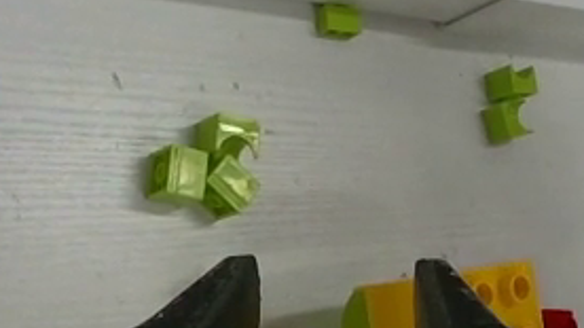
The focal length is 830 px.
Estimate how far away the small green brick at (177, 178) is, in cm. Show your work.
Physical span ≈ 1.7 cm
Edges: (175, 202), (180, 147)
Span in pixels = sqrt((180 - 175)^2 + (202 - 147)^2) = 55 px
Depth = focal length * physical span / span in pixels = 830 * 1.7 / 55 = 25.7 cm
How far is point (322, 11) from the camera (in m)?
0.317
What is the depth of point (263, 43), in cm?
30.3
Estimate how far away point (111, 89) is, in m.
0.264
